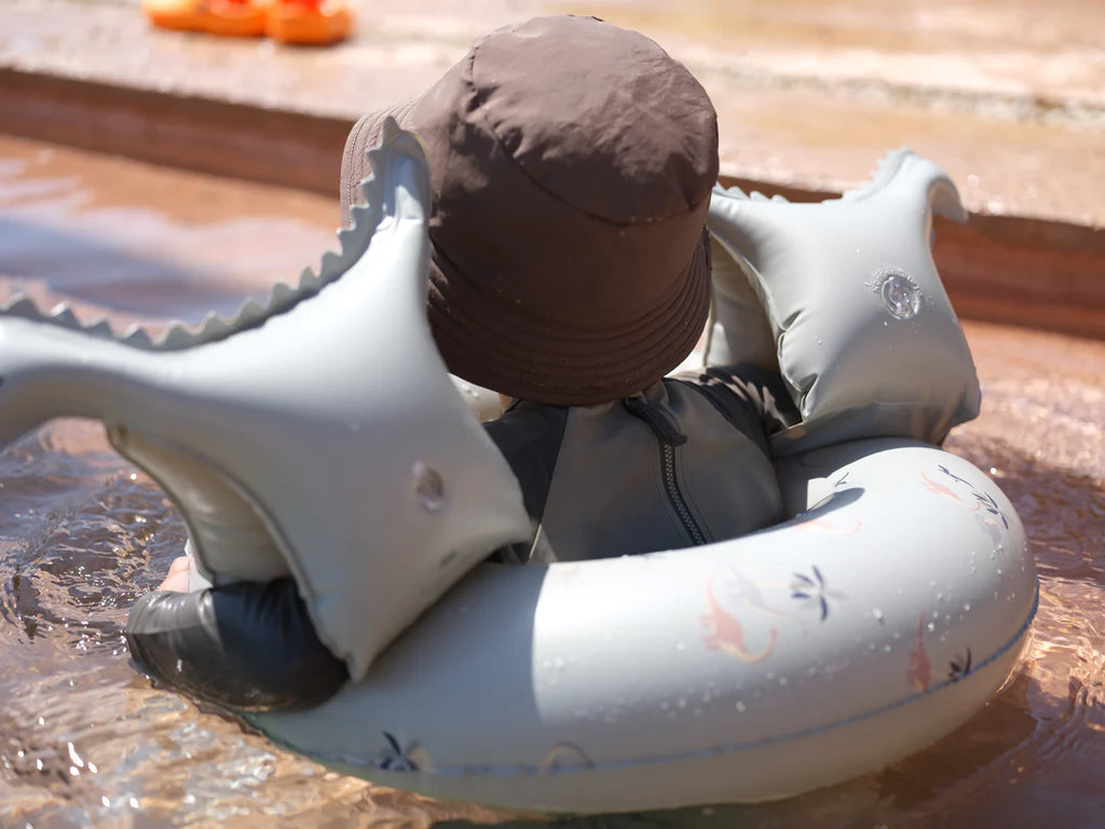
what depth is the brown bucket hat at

It's roughly 38.6 inches from the lens.

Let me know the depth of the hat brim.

Roughly 40.1 inches.

